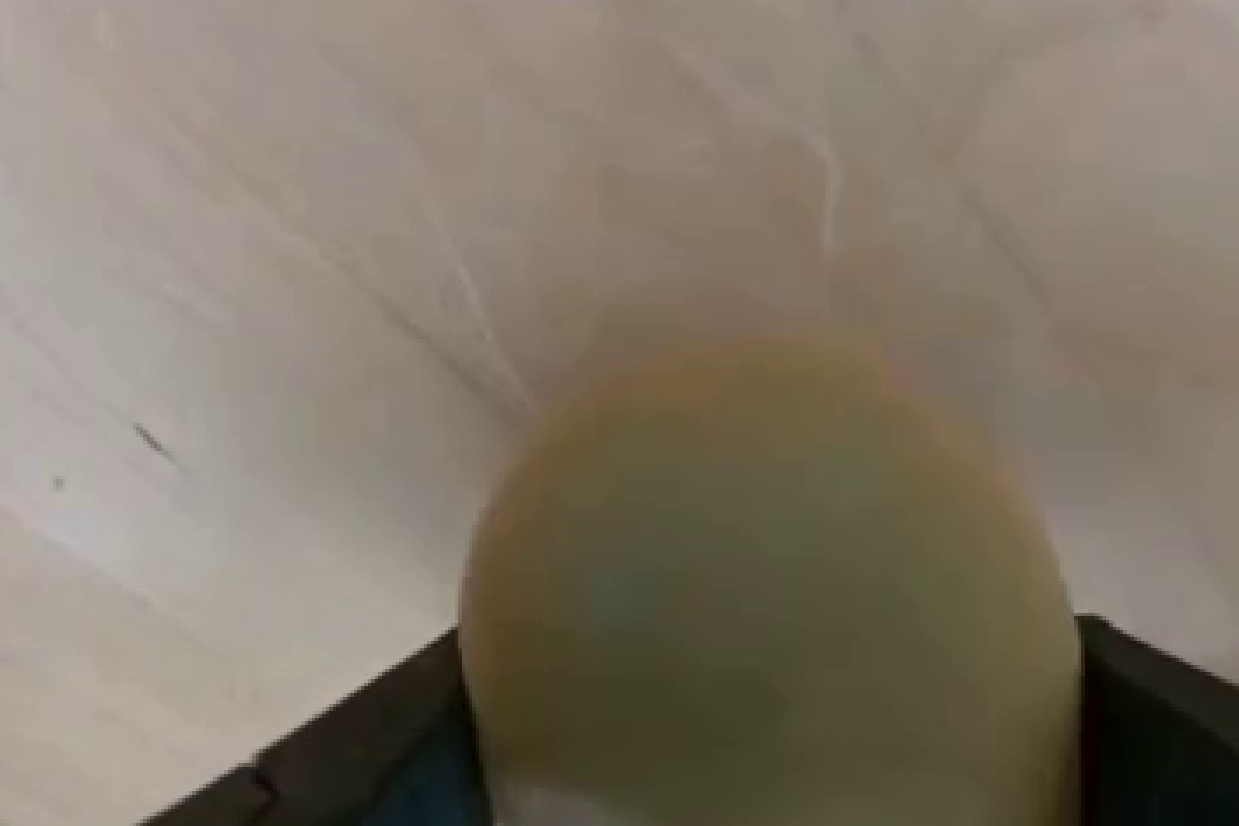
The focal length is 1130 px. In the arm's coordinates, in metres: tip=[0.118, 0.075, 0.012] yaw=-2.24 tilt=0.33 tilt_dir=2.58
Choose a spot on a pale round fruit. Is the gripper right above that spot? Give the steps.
Pale round fruit: pixel (775, 652)
Where the gripper would land: (770, 660)
Gap right in the picture: about -0.002 m
Gap up in the picture: about 0.020 m
Picture right, in the arm's axes = (cos(yaw), sin(yaw)) = (cos(-2.24), sin(-2.24)) = (-0.620, -0.784)
Picture up, in the arm's axes = (-sin(yaw), cos(yaw)) = (0.784, -0.620)
Move = gap right * picture right + gap up * picture up = -0.002 * (-0.620, -0.784) + 0.020 * (0.784, -0.620) = (0.017, -0.011) m
New position = tip + move = (0.118, 0.075) + (0.017, -0.011) = (0.135, 0.064) m
Length of the move = sqrt(0.017^2 + (-0.011)^2) = 0.02025 m
Lined up (within 0.02 m)? 0.02025 >= 0.02, so no
